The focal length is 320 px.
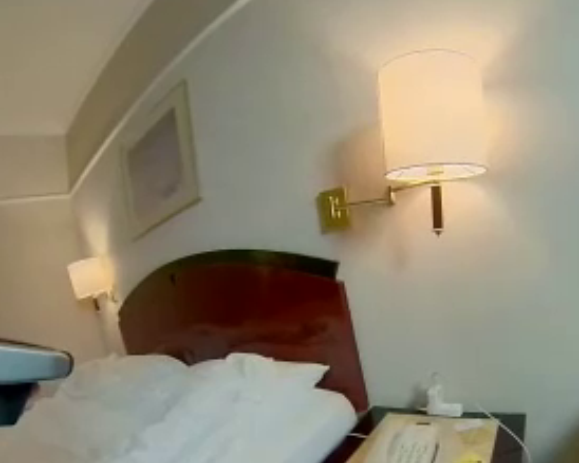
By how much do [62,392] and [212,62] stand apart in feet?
6.275

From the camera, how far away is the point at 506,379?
0.691 metres

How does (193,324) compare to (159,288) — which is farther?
(159,288)

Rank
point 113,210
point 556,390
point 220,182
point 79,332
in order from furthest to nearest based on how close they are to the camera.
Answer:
point 79,332, point 113,210, point 220,182, point 556,390

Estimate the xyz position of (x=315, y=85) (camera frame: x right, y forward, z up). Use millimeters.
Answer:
(77, 1098, 500)

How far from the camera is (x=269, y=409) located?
0.841 meters

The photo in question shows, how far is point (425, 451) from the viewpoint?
1.848 feet

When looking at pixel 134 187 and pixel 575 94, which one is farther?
pixel 134 187

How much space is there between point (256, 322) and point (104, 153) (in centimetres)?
182.6

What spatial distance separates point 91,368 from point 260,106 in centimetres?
166.9

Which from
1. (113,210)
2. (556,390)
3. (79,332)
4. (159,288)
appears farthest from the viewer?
(79,332)

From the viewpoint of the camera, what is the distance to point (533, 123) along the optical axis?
67.5 cm

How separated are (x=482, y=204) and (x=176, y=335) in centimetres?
164.1

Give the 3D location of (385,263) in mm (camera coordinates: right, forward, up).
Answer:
(291, 942, -90)

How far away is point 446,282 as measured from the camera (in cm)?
81.8

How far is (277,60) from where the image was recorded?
1208 millimetres

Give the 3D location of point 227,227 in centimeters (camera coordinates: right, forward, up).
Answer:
(-26.7, 140.7, 2.2)

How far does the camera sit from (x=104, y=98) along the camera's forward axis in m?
2.316

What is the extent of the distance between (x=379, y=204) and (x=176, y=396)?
2.866 feet

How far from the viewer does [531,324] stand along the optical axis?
66.0 centimetres

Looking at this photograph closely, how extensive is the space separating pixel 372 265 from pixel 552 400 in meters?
0.676

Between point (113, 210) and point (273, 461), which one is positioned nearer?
point (273, 461)

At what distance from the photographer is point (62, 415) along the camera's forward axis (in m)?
1.182
